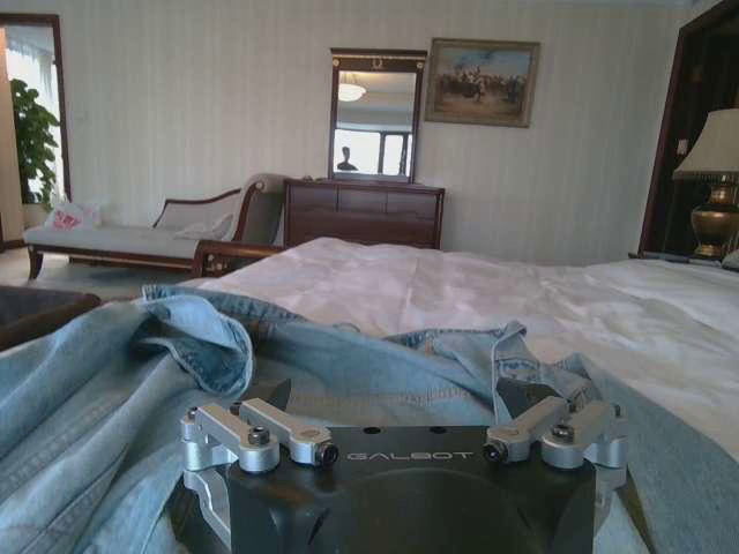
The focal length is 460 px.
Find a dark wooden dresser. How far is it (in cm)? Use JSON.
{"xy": [375, 212], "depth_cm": 329.2}
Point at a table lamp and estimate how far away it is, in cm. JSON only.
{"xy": [711, 162], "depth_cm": 215.5}
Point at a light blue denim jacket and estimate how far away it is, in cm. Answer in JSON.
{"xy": [96, 395], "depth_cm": 39.4}
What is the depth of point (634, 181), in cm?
346.1
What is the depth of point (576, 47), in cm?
334.9
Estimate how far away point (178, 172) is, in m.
3.858
